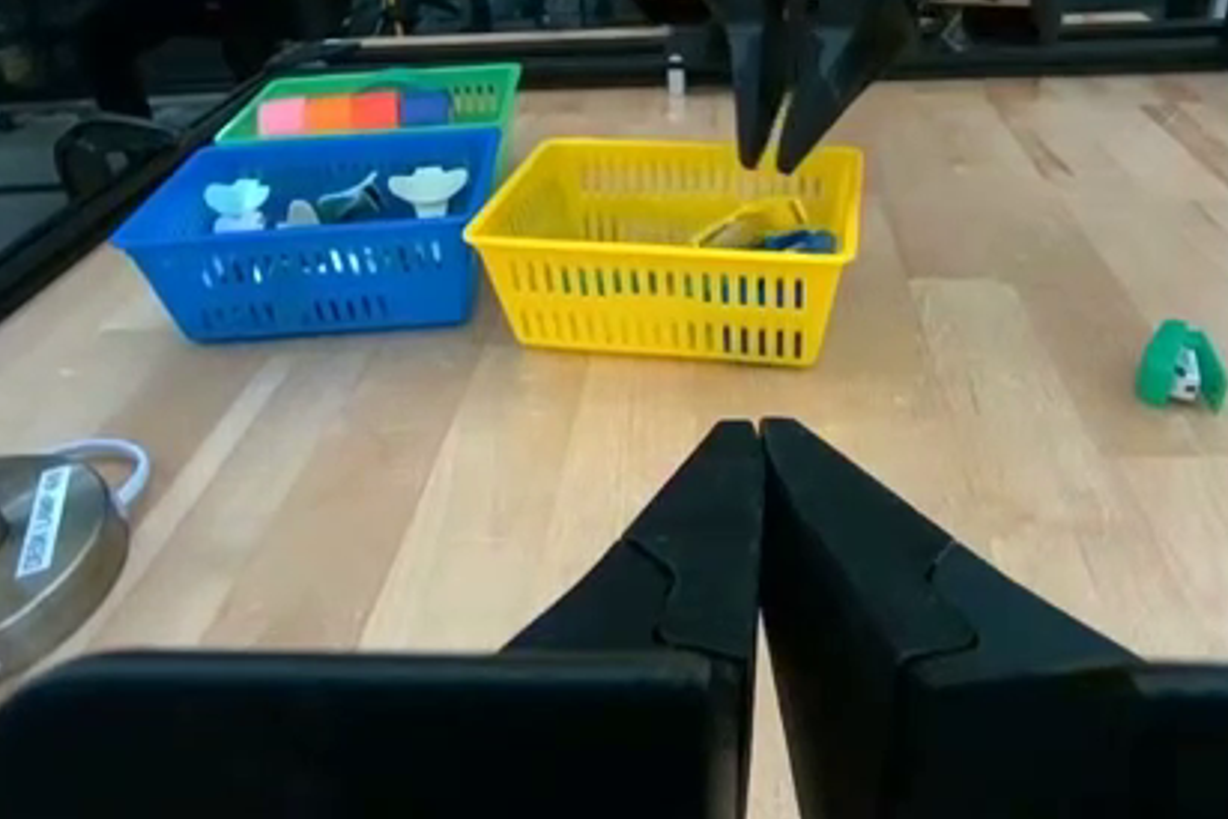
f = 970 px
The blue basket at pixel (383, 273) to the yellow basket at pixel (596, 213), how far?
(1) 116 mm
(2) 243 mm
1
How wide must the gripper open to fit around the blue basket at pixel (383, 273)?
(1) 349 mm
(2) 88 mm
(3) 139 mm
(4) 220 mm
3
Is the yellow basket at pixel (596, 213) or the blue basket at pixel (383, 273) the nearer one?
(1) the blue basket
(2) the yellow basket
1
